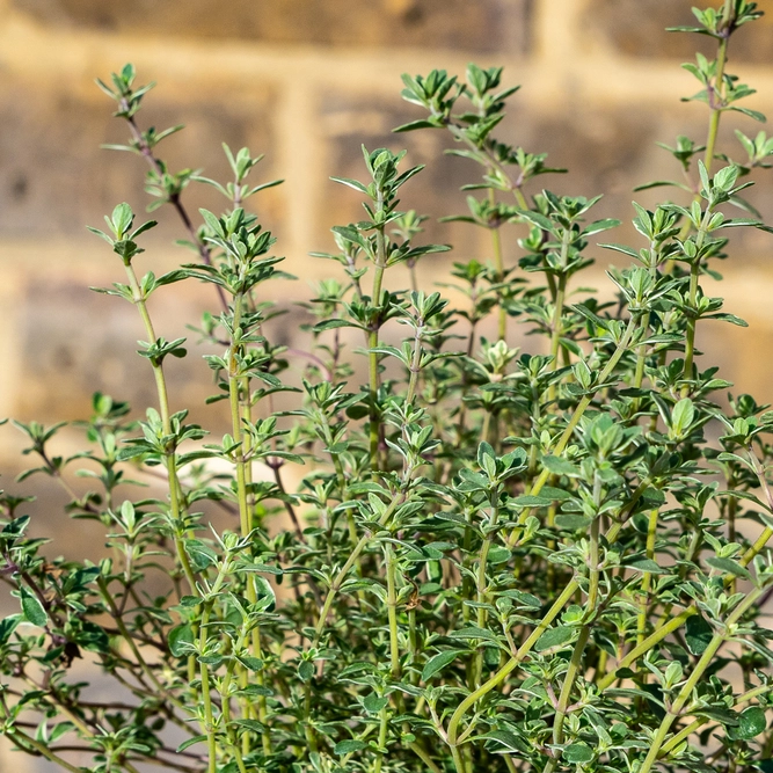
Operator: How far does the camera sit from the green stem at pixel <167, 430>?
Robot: 307 mm
